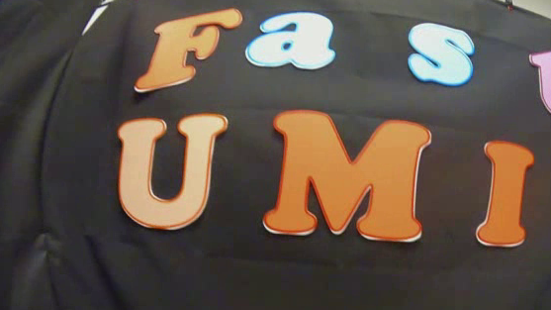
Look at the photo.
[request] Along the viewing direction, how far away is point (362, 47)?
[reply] 71.8 centimeters.
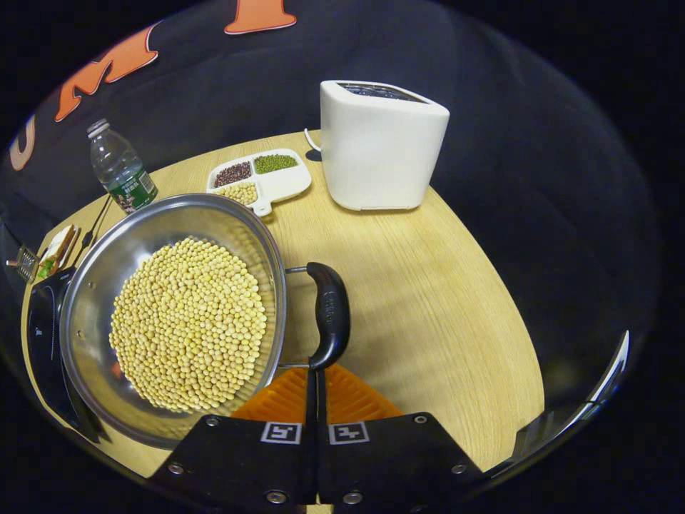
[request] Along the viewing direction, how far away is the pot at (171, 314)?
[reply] 18.0 centimeters.
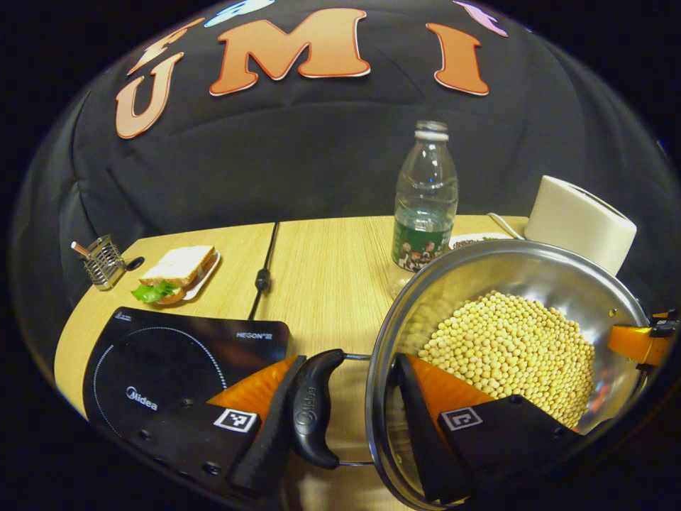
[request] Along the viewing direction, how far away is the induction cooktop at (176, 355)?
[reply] 14.7 centimeters.
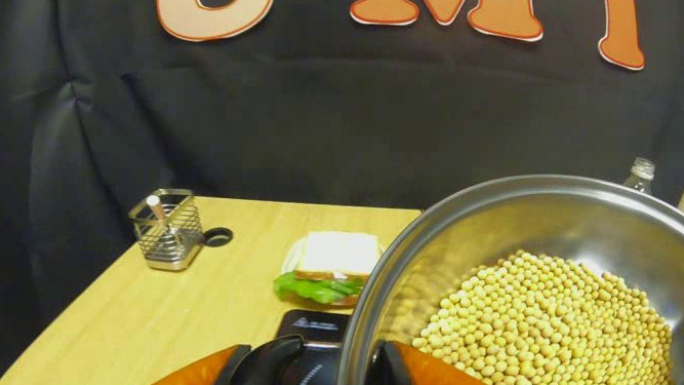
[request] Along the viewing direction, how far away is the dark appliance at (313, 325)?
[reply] 29.3 centimeters.
